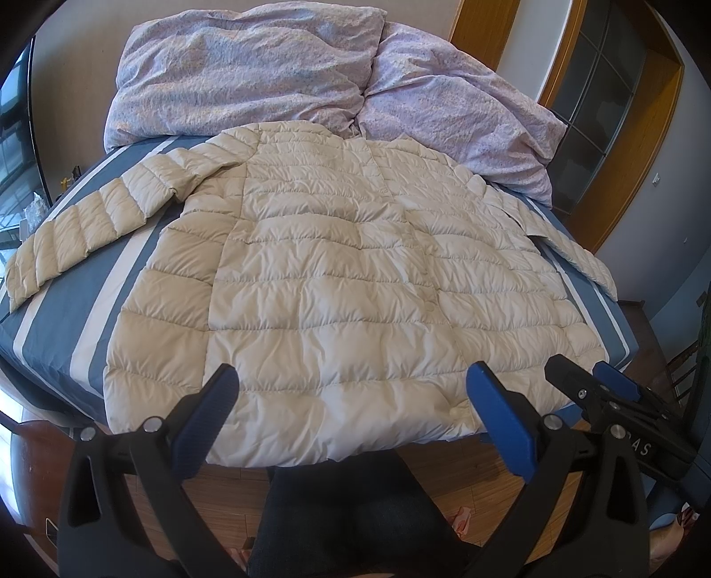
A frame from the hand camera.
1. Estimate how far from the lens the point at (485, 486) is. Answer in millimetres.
About 687 mm
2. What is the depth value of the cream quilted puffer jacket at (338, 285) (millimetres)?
About 222 mm
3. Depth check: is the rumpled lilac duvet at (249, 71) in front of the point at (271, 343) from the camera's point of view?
No
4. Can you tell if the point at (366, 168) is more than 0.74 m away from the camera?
No
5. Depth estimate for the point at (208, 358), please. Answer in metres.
About 0.171 m
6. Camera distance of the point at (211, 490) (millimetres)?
About 552 mm
